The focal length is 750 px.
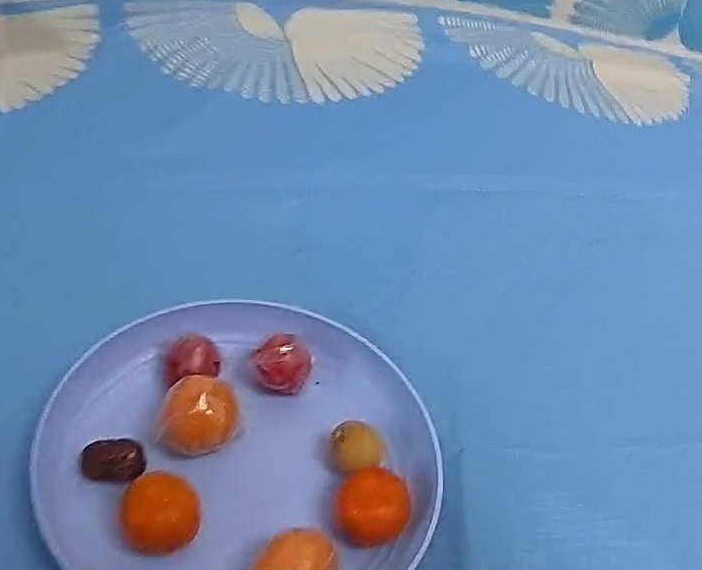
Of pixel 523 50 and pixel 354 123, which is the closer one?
pixel 354 123

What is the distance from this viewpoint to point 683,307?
19.81 inches

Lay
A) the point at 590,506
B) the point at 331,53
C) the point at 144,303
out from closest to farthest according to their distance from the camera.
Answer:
1. the point at 590,506
2. the point at 144,303
3. the point at 331,53

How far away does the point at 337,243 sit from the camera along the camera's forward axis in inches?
19.48

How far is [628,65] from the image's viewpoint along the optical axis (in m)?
0.740

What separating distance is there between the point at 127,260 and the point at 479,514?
265 mm

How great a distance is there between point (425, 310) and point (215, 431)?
0.549 ft

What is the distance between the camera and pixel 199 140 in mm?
557

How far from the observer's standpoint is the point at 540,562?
352mm

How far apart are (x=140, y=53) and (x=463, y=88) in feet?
0.945

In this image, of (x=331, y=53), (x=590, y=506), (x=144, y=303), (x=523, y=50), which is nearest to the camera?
(x=590, y=506)

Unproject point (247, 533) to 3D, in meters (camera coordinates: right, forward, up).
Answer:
(-0.048, 0.337, -0.118)

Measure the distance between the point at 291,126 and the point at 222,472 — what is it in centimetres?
31.3

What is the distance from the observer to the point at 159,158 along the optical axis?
536 mm

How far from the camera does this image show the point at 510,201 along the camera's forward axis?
550 millimetres

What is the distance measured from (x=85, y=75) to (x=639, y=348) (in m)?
0.495

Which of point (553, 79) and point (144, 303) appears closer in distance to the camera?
point (144, 303)

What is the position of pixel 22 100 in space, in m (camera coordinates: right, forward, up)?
(-0.270, 0.578, 0.168)

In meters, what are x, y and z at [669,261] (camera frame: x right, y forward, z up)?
(0.247, 0.536, 0.027)

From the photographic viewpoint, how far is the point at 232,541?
1.094 feet

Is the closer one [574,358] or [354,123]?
[574,358]

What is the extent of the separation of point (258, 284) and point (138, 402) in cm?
11.7

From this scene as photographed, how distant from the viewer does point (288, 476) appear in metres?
0.363
